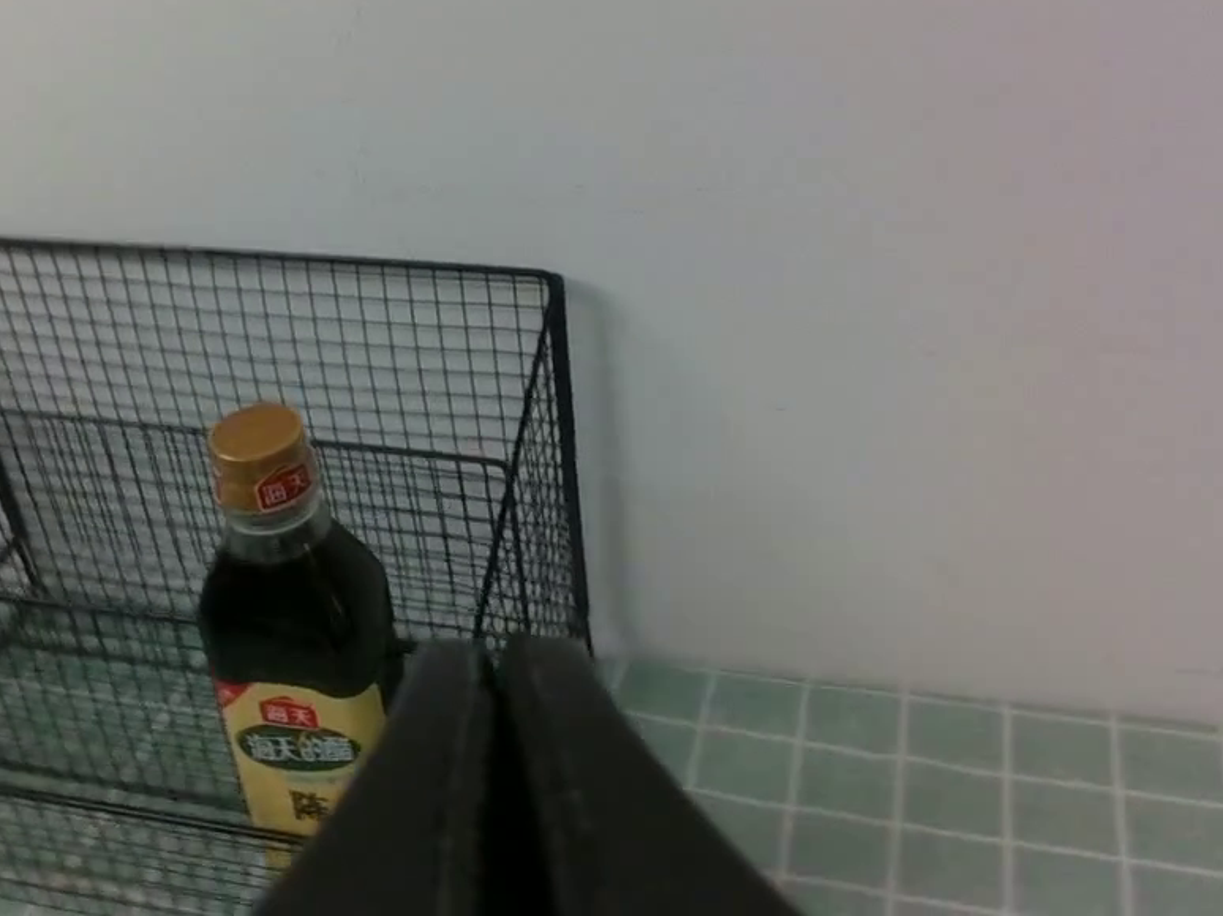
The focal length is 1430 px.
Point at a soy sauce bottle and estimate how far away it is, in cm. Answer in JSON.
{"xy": [294, 597], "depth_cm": 50.6}
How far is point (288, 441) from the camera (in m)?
0.472
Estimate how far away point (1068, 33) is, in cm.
53.1
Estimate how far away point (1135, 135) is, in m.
0.544
